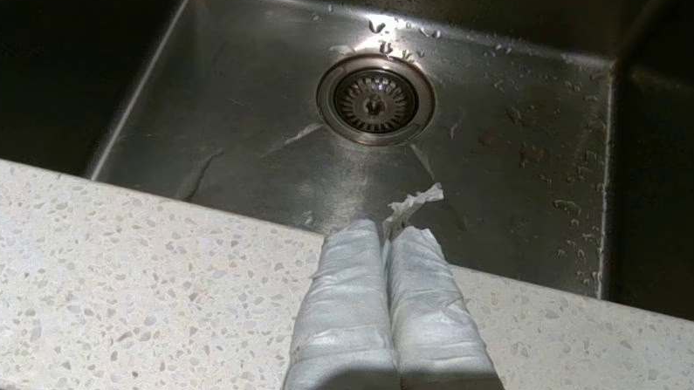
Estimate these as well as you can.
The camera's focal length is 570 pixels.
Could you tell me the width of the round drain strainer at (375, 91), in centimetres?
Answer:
11.8 centimetres
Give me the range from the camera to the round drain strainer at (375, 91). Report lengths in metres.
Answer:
0.577 metres
